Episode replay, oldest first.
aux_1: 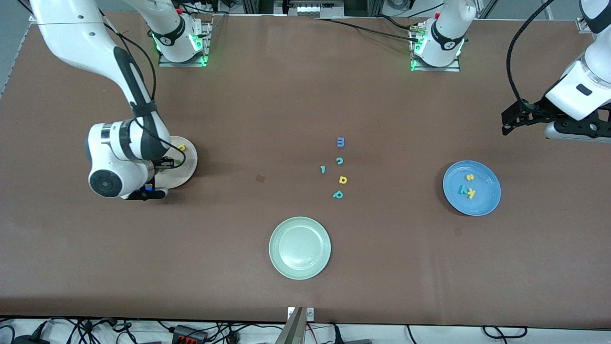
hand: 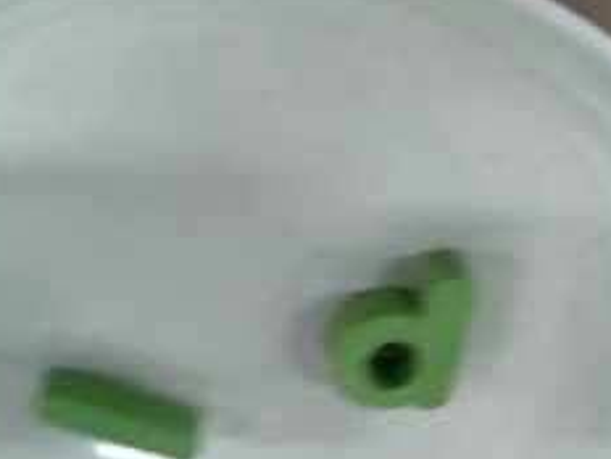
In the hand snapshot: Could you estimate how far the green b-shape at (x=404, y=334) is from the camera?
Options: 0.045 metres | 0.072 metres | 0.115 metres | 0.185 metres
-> 0.185 metres
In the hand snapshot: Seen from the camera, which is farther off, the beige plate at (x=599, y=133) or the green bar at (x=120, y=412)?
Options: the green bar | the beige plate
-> the green bar
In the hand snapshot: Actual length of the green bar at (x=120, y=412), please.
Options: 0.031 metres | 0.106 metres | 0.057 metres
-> 0.031 metres
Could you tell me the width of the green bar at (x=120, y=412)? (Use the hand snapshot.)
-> 0.012 metres
